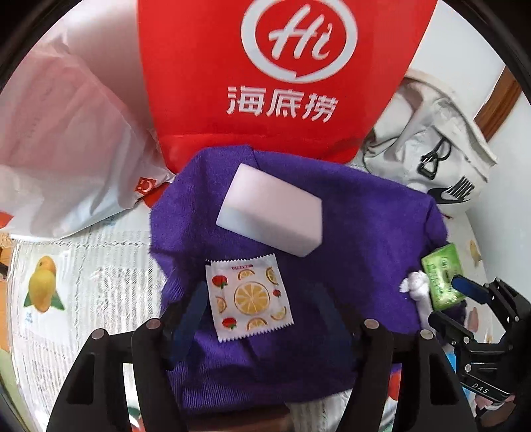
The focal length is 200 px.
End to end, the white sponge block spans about 8.2 cm.
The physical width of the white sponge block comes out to 5.5 cm.
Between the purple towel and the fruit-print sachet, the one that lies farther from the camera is the purple towel.
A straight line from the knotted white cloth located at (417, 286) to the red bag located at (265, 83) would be 24.4 cm long.
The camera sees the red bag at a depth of 12.7 cm.
